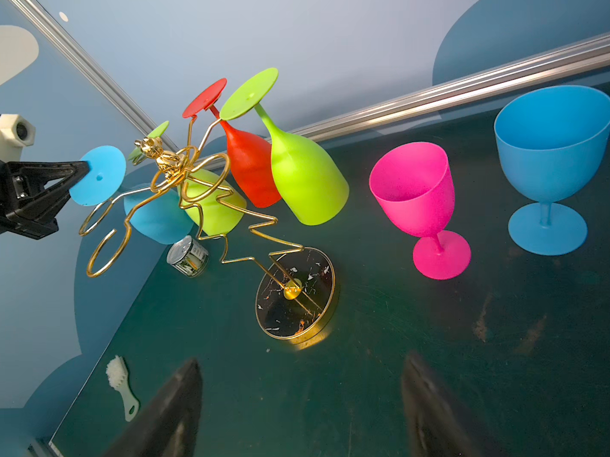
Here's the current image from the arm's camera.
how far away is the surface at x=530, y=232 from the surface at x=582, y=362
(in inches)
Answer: I get 5.6 in.
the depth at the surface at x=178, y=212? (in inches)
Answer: The depth is 17.1 in.
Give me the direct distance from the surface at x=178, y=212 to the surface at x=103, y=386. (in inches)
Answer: 18.6 in or so.
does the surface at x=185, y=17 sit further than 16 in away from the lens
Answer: yes
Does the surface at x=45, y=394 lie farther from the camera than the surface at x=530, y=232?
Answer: yes
